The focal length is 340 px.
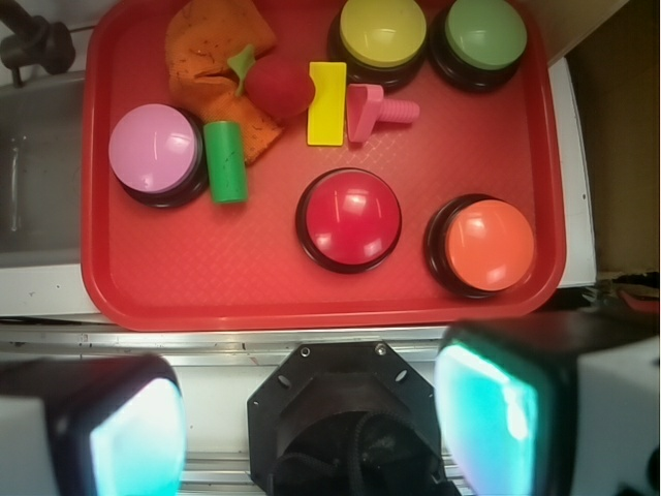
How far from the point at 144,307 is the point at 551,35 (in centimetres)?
42.8

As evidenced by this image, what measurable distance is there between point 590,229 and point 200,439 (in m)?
0.391

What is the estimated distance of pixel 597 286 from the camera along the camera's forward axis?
29.6 cm

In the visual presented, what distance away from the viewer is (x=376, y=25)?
260mm

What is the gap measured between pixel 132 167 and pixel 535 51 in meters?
0.360

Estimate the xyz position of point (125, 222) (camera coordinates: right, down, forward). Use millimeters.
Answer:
(-160, -26, 283)

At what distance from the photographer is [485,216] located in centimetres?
26.0

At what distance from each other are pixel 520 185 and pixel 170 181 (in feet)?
0.965

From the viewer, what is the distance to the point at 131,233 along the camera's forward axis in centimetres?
28.3

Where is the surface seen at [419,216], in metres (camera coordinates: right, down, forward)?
(0.090, -0.031, 0.290)

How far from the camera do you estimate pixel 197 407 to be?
277 mm

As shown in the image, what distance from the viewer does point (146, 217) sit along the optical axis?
28.4cm

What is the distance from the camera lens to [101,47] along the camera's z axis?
27.9cm

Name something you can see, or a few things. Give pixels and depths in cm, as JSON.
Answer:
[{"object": "red button", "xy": [349, 219], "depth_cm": 25.8}]

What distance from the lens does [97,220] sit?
0.276 metres
